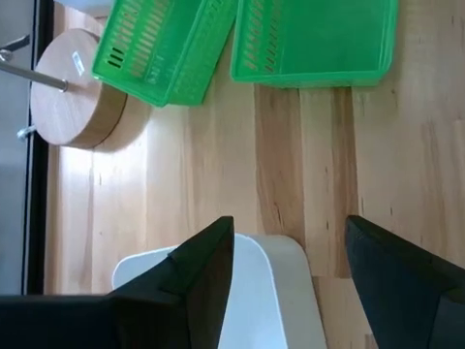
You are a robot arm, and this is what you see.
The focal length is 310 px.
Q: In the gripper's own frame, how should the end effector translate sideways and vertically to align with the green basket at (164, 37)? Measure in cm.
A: left 12.3 centimeters and up 8.3 centimeters
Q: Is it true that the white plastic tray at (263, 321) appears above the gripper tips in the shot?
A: no
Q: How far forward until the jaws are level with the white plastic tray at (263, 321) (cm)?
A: 11.7 centimeters
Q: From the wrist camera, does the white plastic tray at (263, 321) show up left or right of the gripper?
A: left
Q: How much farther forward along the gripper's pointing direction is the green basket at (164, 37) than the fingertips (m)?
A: 0.282 meters
